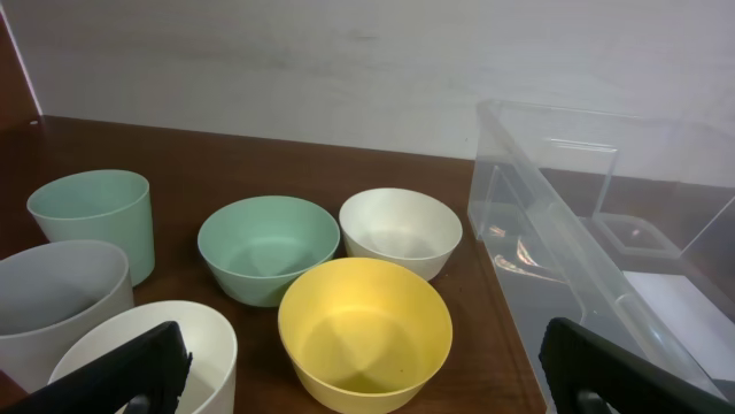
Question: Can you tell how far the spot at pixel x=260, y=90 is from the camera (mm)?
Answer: About 579 mm from the camera.

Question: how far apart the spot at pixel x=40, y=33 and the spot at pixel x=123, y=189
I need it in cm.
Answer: approx 43.8 cm

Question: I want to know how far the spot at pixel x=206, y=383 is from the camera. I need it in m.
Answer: The camera is 0.213 m from the spot at pixel x=206, y=383.

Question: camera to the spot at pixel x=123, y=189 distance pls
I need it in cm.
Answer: About 31.8 cm from the camera.

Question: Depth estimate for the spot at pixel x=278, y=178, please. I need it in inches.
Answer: Estimated at 19.9 in.

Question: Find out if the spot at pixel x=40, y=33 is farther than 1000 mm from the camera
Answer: no

